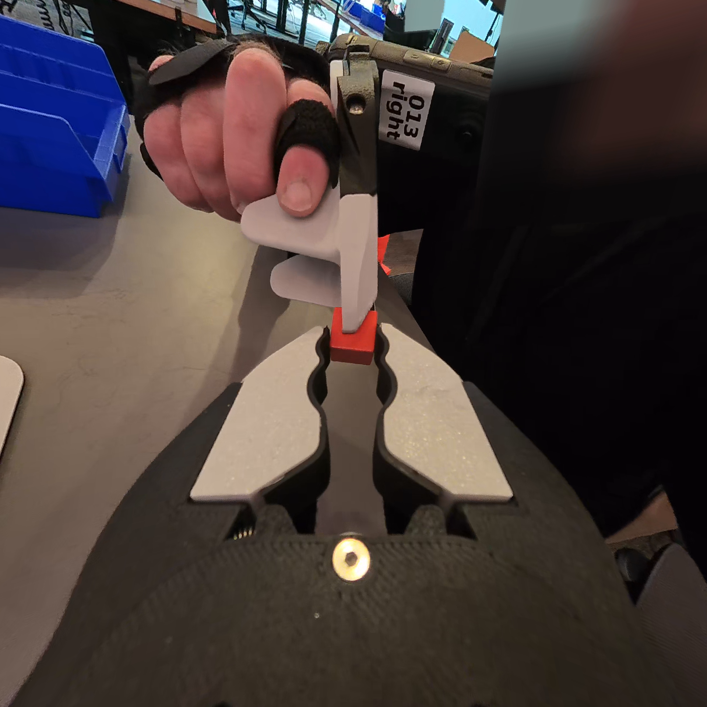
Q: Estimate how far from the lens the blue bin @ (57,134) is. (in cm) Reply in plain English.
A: Roughly 26.0 cm from the viewpoint.
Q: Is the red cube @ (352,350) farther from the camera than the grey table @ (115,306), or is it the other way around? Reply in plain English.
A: The grey table sits farther back.
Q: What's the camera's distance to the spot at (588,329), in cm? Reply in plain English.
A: Approximately 27.2 cm.
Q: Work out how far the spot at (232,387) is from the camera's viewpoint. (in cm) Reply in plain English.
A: 9.1 cm.
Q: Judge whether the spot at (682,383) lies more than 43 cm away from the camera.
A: No.
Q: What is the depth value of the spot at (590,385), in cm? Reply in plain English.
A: Close to 28.2 cm.
